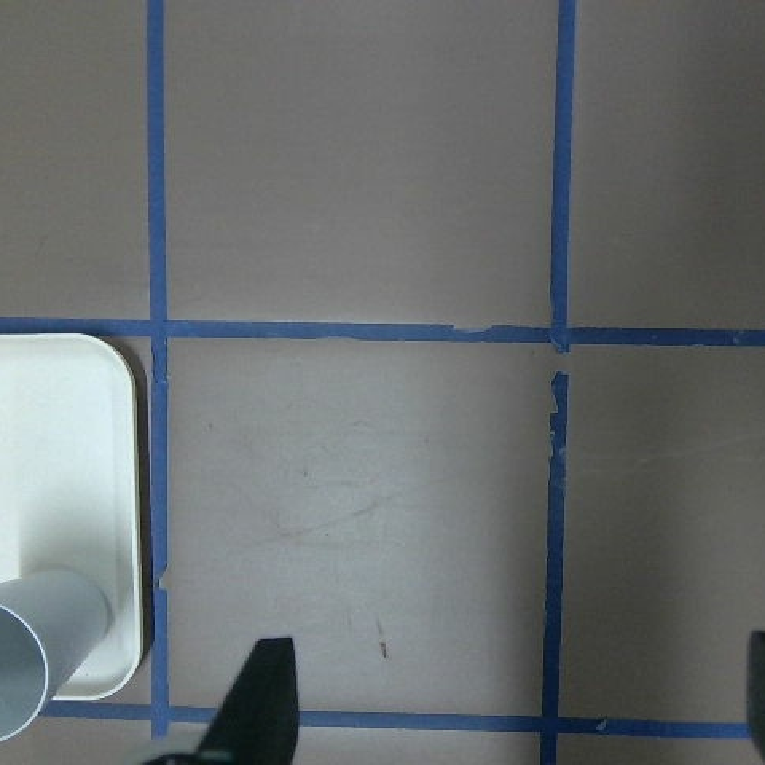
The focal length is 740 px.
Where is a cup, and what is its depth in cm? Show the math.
Location: (11, 644)
Edge pixels: (27, 576), (27, 724)
Size in pixels = 724 - 576 = 148 px
Actual size ≈ 7.8 cm
Distance from the camera = focal length * actual size / size in pixels = 740 * 7.8 / 148 = 39.0 cm
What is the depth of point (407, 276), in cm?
43.9
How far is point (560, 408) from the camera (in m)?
0.44
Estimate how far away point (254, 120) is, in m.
0.43
